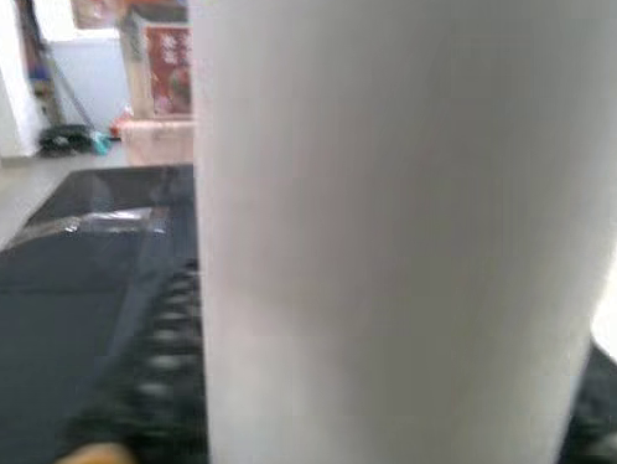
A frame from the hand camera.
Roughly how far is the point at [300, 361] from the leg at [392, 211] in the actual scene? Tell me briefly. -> It's about 1.8 cm.
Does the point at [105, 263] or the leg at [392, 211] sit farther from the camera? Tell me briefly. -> It would be the point at [105, 263].
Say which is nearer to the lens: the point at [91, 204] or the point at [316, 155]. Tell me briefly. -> Going with the point at [316, 155].
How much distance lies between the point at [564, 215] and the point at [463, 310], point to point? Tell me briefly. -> Best guess: 1.2 cm.
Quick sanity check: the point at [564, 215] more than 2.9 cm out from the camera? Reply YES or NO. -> YES
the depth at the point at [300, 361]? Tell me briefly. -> I'd estimate 4.9 cm.
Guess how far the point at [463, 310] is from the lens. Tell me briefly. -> It's roughly 4.5 cm from the lens.
